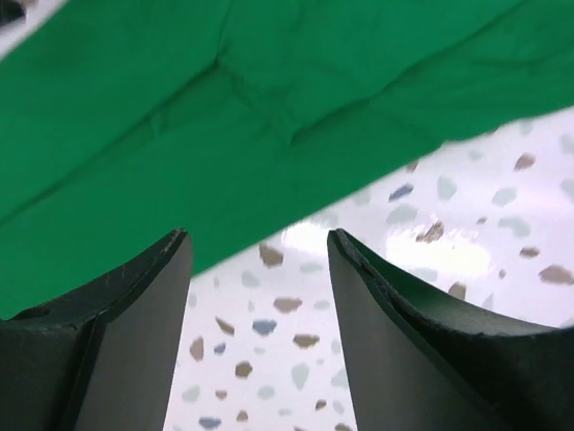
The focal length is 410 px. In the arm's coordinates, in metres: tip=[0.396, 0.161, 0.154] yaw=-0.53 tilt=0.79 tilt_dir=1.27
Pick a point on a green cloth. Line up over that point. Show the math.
Green cloth: at (234, 78)
Going straight down, the gripper lands at: (303, 193)
Offset right in the picture ≈ -0.045 m
Offset up in the picture ≈ 0.075 m
Picture right, in the arm's axes = (cos(yaw), sin(yaw)) = (cos(-0.53), sin(-0.53)) = (0.863, -0.506)
Picture up, in the arm's axes = (-sin(yaw), cos(yaw)) = (0.506, 0.863)
Move = offset right × picture right + offset up × picture up = -0.045 × (0.863, -0.506) + 0.075 × (0.506, 0.863) = (-0.001, 0.087) m
Target = tip + move = (0.396, 0.161) + (-0.001, 0.087) = (0.395, 0.248) m
Length of the move = √((-0.001)² + 0.087²) = 0.087 m
Lined up to begin with (within 0.02 m)? 0.087 ≥ 0.02, so no
